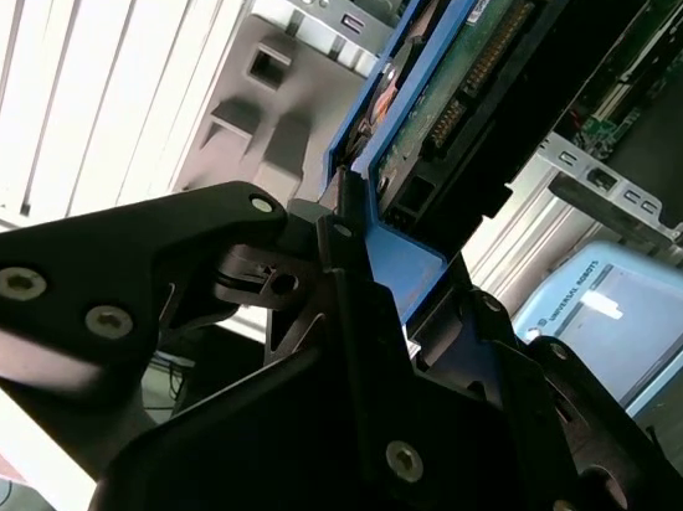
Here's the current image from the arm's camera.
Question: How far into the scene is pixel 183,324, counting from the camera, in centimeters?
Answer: Approx. 9.7 centimeters.

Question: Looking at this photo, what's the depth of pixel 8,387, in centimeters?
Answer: Approx. 6.5 centimeters.

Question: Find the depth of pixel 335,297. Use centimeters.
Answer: Approx. 9.2 centimeters.

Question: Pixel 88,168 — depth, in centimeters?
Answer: Approx. 47.3 centimeters.

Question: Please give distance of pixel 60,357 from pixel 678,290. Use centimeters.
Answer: Approx. 59.5 centimeters.

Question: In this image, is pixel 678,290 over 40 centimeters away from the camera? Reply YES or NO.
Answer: YES.

